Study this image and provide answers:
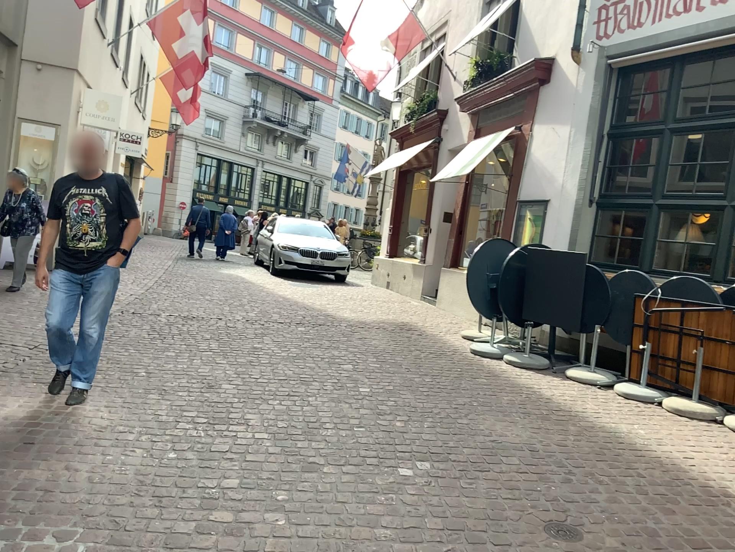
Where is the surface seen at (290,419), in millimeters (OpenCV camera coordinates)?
(-460, 919, 3930)

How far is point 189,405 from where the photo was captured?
4.04 metres

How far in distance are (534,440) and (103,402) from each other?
2776 mm

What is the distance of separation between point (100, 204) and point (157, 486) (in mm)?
1840

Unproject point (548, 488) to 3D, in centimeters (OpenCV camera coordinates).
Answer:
(97, 110, 319)

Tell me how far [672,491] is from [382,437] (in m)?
1.62

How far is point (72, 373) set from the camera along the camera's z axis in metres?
4.02

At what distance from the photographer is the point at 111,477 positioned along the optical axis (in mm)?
2910

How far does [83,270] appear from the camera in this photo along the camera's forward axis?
12.6ft

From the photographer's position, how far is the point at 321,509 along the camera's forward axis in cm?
277

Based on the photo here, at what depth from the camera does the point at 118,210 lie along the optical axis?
12.8 feet

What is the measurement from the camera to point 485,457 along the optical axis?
3.56m

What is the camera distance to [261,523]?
2605 mm

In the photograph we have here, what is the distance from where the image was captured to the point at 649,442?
13.4 ft

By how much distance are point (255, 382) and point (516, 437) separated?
6.50ft

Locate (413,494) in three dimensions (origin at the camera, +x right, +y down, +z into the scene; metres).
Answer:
(0.25, 1.07, 3.00)
